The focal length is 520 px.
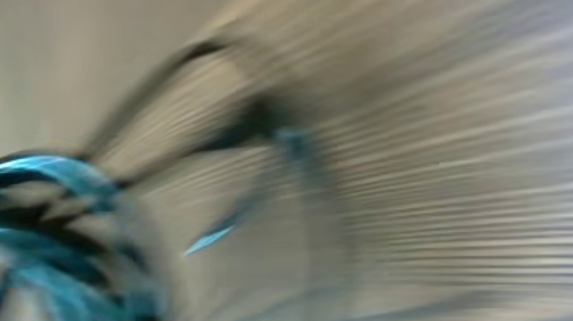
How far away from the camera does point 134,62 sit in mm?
420

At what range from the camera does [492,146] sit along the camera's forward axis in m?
0.180

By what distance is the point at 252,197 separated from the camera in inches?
11.95

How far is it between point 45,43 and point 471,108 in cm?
62.5

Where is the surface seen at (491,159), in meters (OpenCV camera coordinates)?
(0.068, 0.000, 0.180)

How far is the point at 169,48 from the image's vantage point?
363 millimetres

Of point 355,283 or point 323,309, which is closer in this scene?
point 355,283

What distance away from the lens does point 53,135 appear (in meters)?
0.710

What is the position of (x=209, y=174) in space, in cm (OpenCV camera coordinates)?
(-5.2, 0.9, 34.2)

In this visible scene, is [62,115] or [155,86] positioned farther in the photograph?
[62,115]

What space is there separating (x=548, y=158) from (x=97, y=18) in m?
0.426

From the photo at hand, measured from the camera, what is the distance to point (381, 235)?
8.87 inches

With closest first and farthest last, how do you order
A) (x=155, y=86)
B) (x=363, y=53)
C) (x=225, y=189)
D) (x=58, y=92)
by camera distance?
(x=363, y=53), (x=225, y=189), (x=155, y=86), (x=58, y=92)

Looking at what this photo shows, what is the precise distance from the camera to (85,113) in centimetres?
55.7

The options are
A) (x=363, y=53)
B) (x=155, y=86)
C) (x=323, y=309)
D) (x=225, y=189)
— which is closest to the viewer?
(x=363, y=53)

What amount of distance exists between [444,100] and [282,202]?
0.115 metres

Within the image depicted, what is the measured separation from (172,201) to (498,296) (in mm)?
269

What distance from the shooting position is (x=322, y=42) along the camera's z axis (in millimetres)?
238

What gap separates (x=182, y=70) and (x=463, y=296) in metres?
0.236

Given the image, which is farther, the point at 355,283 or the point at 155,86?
the point at 155,86

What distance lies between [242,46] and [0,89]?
0.755 m

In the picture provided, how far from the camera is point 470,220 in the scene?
190 millimetres

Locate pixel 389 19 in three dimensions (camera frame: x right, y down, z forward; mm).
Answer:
(39, -54, 207)
